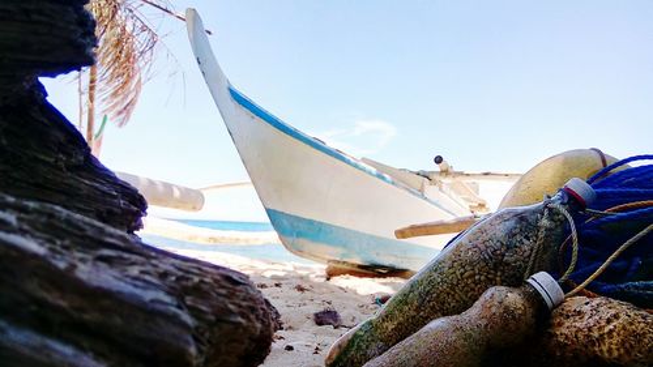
- I need the actual distance from the buoy at (555, 175) to the white plastic cap at (547, 289), not the on-screen one. Tell me briefly.
- About 8.4 inches apart.
- How long would a straight line from pixel (33, 136) to pixel (24, 3) be? Tell me briefly.
- About 3.5 inches apart.
- I'm checking: the buoy at (555, 175) further than 50 inches from the camera?
- No
- Please tell me the depth of the white plastic cap at (547, 289) as seen from the camera. Answer in a sentence.
- I'd estimate 18.6 inches.
- Distance of pixel (131, 293) from the lens? Answer in a sentence.
- Its depth is about 14.4 inches.
- From the camera's point of view, is pixel (33, 136) more than 30 inches away?
- No
- dist pixel (68, 223) to pixel (131, 293)? Tell me briefly.
- Best guess: 2.3 inches.
